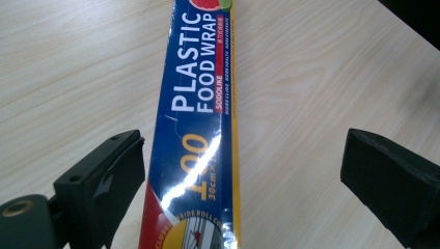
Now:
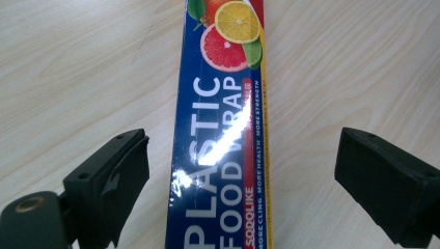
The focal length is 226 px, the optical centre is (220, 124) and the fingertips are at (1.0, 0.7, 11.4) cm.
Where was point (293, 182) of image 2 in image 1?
[261, 113]
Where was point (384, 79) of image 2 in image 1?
[335, 49]
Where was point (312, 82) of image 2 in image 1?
[277, 47]
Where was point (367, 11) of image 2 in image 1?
[320, 4]
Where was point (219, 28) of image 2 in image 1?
out of view
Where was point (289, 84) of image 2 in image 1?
[258, 47]
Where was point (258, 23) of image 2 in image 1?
out of view
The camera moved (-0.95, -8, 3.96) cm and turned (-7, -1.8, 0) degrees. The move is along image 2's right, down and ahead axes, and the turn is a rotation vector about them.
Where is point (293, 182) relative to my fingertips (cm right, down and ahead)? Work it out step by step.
Same point in image 1: (261, 113)
Lens distortion: small
With the camera's turn undone = (261, 113) rotated by (7, 1.8, 0) degrees = (269, 85)
Shift in y = 85 - 182 = -97 px
Pixels from centre = 85 - 124 = -39 px
Depth = (focal length * move down - pixels from centre * move ahead) / shift = (226 * (-8) - (-39) * 3.96) / (-97) = (-1808 - (-154.44)) / (-97) = -1653.56 / (-97) = 17.0 cm
Right of the camera = (x - centre x) * depth / focal length = (293 - 220) * 17.0 / 226 = 5.5 cm
Down from the camera = (y - centre y) * depth / focal length = (182 - 124) * 17.0 / 226 = 4.4 cm
From the fingertips = (right, down, depth) - fingertips = (5.5, 4.4, 17.0) - (1.0, 0.7, 11.4) = (4.5, 3.7, 5.6) cm
Is that point where the fingertips would close? no
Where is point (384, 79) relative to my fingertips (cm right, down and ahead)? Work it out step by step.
Same point in image 1: (335, 49)
Lens distortion: small
With the camera's turn undone = (335, 49) rotated by (7, 1.8, 0) degrees = (350, 15)
Shift in y = 15 - 79 = -64 px
Pixels from centre = 15 - 124 = -109 px
Depth = (focal length * move down - pixels from centre * move ahead) / shift = (226 * (-8) - (-109) * 3.96) / (-64) = (-1808 - (-431.64)) / (-64) = -1376.36 / (-64) = 21.5 cm
Right of the camera ≈ 15.8 cm
Down from the camera ≈ -4.4 cm
From the fingertips = (right, down, depth) - fingertips = (15.8, -4.4, 21.5) - (1.0, 0.7, 11.4) = (14.8, -5.1, 10.1) cm
Is that point where the fingertips would close? no
